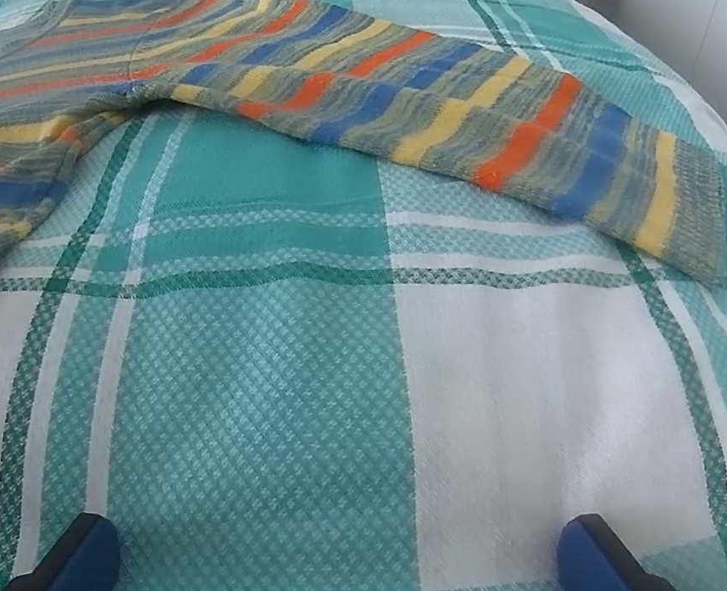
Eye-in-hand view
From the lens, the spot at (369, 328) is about 0.133 m away.
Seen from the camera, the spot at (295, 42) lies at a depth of 0.247 m.
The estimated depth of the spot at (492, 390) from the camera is 0.123 m.
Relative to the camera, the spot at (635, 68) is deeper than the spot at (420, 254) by 0.119 m.
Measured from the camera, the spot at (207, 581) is 0.088 m away.
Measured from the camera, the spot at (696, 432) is 0.117 m away.
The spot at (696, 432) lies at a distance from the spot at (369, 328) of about 0.095 m.
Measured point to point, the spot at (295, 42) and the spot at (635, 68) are 0.204 m apart.
